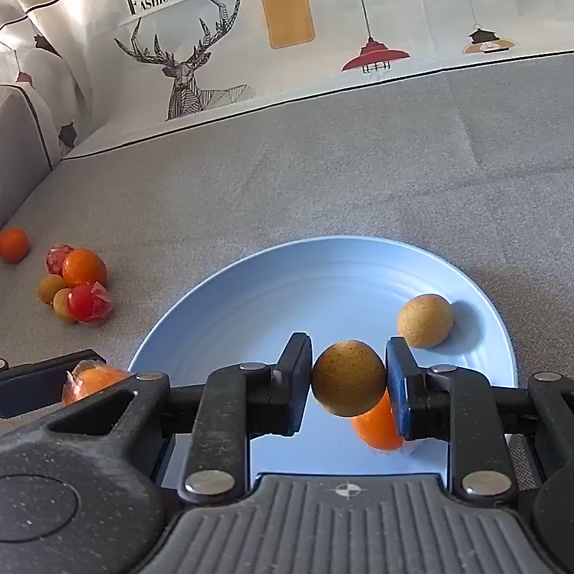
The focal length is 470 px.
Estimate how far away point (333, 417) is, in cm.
21.6
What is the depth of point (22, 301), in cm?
34.8
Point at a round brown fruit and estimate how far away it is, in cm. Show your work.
Position in the image: (348, 371)
Edges: (322, 405), (375, 352)
Apparent size = √((375 − 322)² + (405 − 352)²) = 75 px
Real size ≈ 2.1 cm
Depth = focal length × real size ÷ apparent size = 470 × 2.1 ÷ 75 = 13.2 cm
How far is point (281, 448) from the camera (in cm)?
20.8
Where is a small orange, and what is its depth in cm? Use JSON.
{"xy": [83, 266], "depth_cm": 32.0}
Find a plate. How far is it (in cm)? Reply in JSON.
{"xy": [334, 290], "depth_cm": 27.5}
